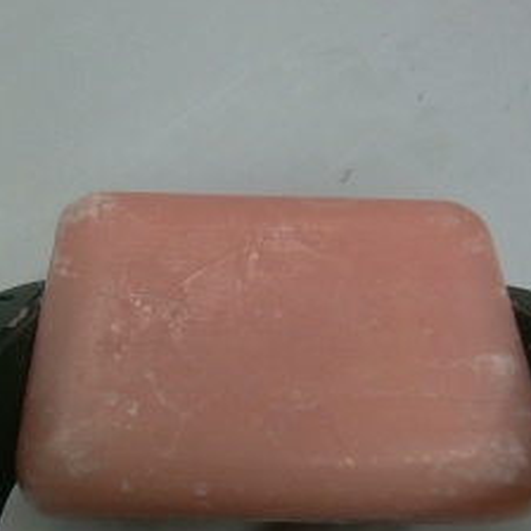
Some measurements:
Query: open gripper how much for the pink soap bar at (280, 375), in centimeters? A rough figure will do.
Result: It measures about 5 cm.
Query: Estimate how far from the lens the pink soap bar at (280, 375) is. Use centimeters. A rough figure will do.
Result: Depth: 7 cm.
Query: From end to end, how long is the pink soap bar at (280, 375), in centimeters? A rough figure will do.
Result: I make the pink soap bar at (280, 375) about 7 cm.
